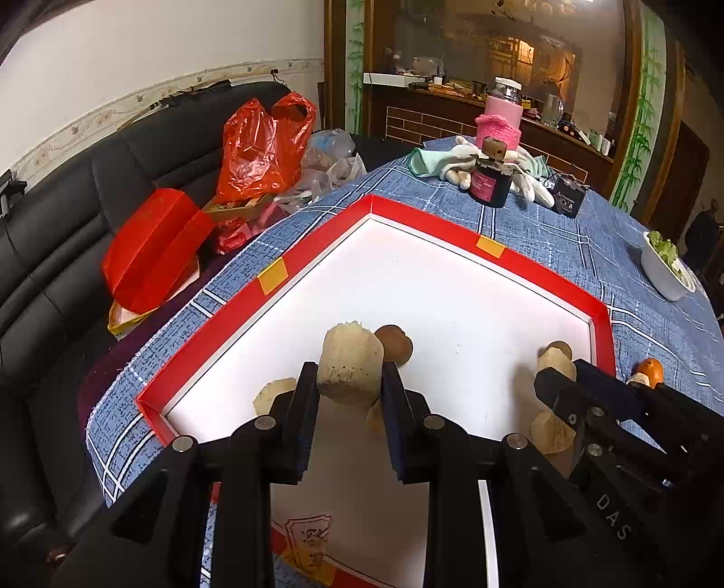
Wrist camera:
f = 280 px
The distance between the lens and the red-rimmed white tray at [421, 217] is 24.8 cm.
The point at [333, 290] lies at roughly 20.8 cm from the camera.
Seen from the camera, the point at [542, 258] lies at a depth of 24.5 cm.
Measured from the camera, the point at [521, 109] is 32.4 cm away.
